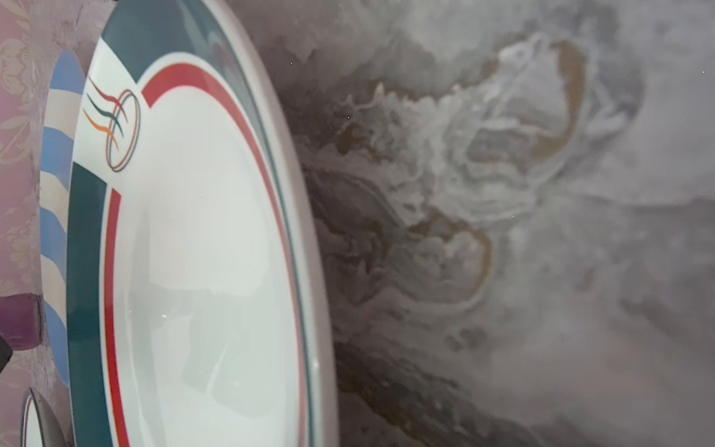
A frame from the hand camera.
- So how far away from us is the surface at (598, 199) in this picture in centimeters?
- 6.6 centimeters.
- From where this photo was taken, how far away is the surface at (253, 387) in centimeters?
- 11.9 centimeters.
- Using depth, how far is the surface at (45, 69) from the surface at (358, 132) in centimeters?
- 44.2 centimeters.
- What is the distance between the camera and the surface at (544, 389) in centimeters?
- 7.1 centimeters.
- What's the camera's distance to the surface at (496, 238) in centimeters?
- 7.6 centimeters.
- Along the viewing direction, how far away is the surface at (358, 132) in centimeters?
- 9.8 centimeters.
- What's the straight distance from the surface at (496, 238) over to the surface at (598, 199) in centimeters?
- 1.5 centimeters.
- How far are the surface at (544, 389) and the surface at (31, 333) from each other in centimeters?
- 52.1 centimeters.
